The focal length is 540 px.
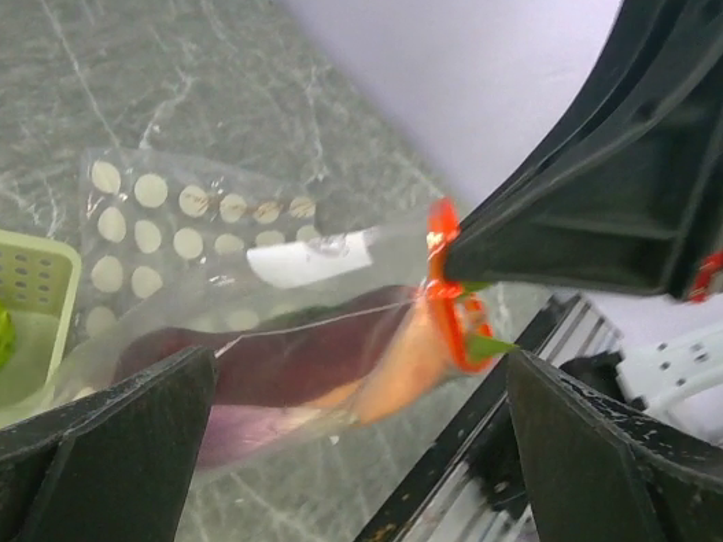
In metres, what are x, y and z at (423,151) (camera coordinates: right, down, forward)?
(0.099, -0.190, 0.864)

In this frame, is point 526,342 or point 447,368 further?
point 526,342

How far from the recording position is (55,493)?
0.266ft

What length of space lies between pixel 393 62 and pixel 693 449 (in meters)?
0.833

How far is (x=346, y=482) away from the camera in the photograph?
1.531 feet

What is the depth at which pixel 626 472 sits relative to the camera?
77 mm

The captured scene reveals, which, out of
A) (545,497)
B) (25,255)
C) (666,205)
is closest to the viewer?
(545,497)

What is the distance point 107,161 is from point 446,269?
1.539 ft

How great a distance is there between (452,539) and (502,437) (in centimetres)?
13.0

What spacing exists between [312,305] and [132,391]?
0.103 meters

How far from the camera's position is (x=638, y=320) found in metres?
0.767

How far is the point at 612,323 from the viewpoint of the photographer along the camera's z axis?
0.796 m

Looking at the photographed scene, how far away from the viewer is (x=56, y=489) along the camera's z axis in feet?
0.267

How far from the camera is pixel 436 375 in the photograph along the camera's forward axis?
214 millimetres

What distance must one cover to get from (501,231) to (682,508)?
5.30 inches

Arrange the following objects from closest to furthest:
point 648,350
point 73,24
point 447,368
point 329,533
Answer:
point 447,368 < point 329,533 < point 648,350 < point 73,24

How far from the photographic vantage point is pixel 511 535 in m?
0.510

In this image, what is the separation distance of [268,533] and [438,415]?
0.217m

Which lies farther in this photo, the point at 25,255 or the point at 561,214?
the point at 25,255

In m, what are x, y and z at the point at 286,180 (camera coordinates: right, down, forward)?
(-0.089, -0.108, 0.652)

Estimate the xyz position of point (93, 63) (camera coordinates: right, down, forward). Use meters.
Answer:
(-0.297, -0.230, 0.616)

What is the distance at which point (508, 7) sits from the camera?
0.703m

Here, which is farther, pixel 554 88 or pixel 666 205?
pixel 554 88
